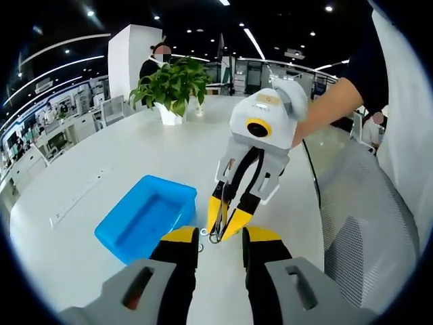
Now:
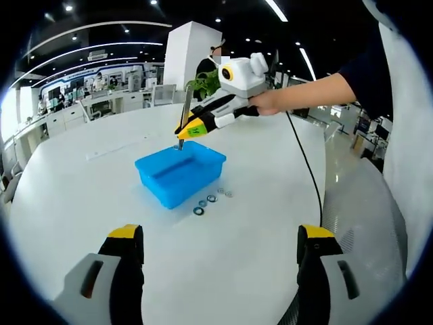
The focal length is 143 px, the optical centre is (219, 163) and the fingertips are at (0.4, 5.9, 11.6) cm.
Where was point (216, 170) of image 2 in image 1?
[190, 210]
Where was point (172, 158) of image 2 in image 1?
[133, 206]
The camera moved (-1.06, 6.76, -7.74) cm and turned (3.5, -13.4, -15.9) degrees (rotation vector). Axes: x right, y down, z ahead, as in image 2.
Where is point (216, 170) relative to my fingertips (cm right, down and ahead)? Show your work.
Same point in image 1: (190, 210)
Lens distortion: small
With the camera's turn undone = (190, 210) rotated by (-3.5, 13.4, 15.9) degrees = (210, 213)
Shift in y = 213 - 170 = 43 px
Pixels from centre = 213 - 163 = 50 px
Depth = (focal length × move down - pixels from centre × move ahead) / shift = (143 × 6.76 - 50 × (-7.74)) / 43 = (966.68 - (-387)) / 43 = 1353.68 / 43 = 31.5 cm
Right of the camera ≈ -0.5 cm
Down from the camera ≈ 1.6 cm
Offset = (right, down, depth) - fingertips = (-0.5, 1.6, 31.5) - (0.4, 5.9, 11.6) = (-0.9, -4.3, 19.9) cm
Between the fingers? no
